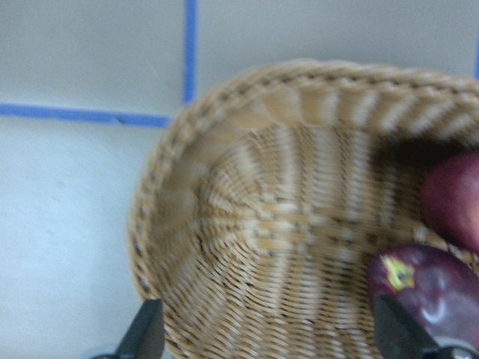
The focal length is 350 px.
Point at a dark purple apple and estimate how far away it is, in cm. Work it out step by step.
Pixel: (450, 192)
Edge pixels: (449, 157), (449, 241)
Size in pixels = 241 - 157 = 84 px
Real size: about 6.0 cm
Depth = focal length * real size / size in pixels = 350 * 6.0 / 84 = 25.0 cm
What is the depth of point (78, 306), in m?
0.32
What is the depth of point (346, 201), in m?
0.28
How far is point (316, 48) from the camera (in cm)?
28.2
